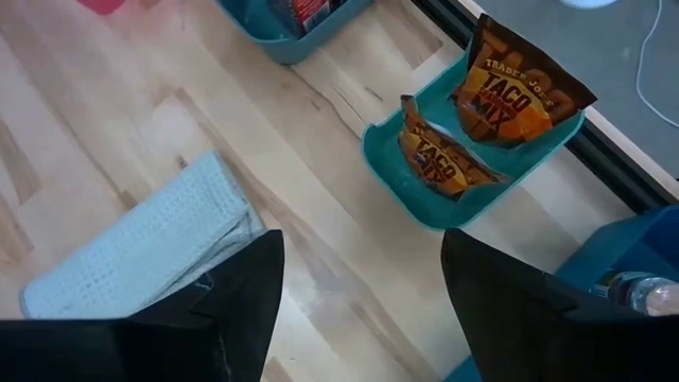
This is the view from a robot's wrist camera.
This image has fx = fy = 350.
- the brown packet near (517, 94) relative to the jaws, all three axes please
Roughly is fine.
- Right by 110 mm / up by 34 mm / forward by 143 mm
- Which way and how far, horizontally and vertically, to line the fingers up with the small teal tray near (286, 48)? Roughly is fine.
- Left by 56 mm / up by 65 mm
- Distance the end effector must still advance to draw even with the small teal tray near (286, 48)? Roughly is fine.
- Approximately 232 mm
